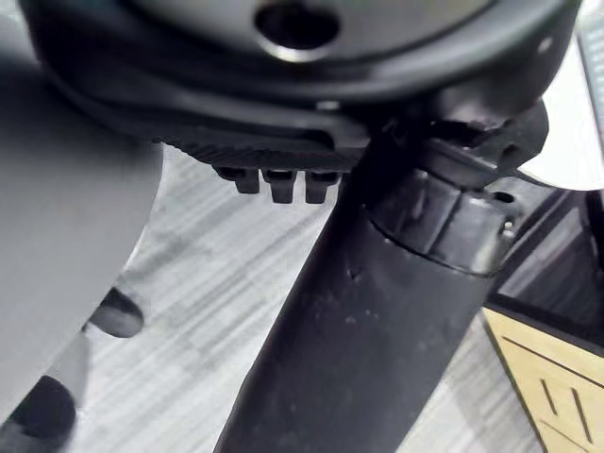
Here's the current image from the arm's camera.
Work out how far the grey floor near (216, 283) is from the camera's viewpoint. Answer in inches. Reply in plain English. 25.1 inches from the camera.
which one closer to camera, the point at (105, 71) or the point at (181, 274)? Reply in plain English. The point at (105, 71) is in front.
please estimate depth for the point at (230, 357)
Answer in inches. Reply in plain English. Looks like 26.9 inches.
